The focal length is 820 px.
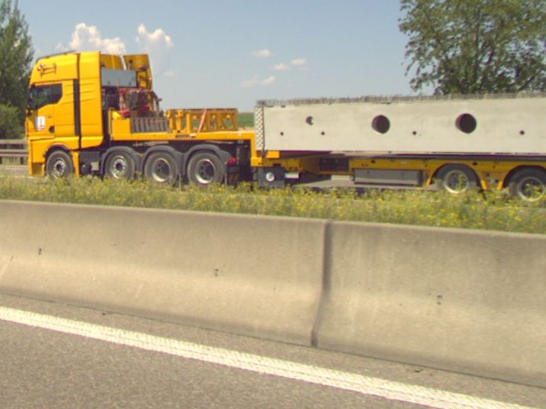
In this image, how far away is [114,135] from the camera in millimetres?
21817

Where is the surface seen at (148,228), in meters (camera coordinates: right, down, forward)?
(-0.99, 0.19, 6.60)

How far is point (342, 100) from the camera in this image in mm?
18829

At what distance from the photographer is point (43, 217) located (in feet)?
23.2

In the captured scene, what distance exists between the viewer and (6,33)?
210ft

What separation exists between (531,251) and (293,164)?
14.3 meters

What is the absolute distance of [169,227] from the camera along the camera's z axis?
6.47 m

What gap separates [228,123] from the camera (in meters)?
22.3

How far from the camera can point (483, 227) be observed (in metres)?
5.51

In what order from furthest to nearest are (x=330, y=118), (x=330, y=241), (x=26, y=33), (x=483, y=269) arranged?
(x=26, y=33), (x=330, y=118), (x=330, y=241), (x=483, y=269)

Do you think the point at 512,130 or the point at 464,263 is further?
the point at 512,130

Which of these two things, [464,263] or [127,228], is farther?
[127,228]

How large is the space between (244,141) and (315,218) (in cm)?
1327

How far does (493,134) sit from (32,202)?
1194cm

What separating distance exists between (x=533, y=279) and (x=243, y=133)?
1752 cm

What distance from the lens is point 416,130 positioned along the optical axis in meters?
17.9

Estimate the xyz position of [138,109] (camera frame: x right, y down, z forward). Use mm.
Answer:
(-3760, -2587, 23008)

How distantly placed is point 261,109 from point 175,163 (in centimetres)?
282

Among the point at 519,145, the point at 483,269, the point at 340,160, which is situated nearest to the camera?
the point at 483,269

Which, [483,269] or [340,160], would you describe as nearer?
[483,269]

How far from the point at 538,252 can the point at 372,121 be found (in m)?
13.2

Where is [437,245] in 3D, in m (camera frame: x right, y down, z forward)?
(0.98, 0.24, 5.58)

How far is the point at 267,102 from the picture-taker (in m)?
19.5
